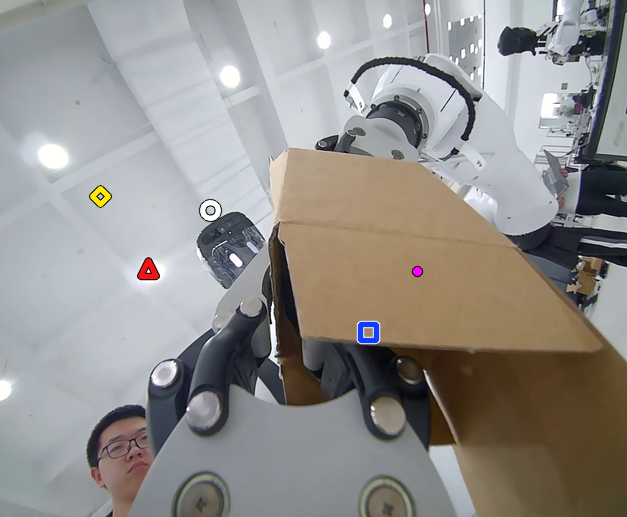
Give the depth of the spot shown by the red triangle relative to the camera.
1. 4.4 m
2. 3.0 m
2
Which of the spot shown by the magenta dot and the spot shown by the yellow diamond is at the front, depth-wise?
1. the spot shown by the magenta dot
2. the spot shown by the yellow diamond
1
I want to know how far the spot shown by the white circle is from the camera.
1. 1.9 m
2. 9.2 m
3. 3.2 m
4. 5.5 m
3
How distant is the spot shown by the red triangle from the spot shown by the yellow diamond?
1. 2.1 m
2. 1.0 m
2
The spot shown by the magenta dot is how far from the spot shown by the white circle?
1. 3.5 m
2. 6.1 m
1
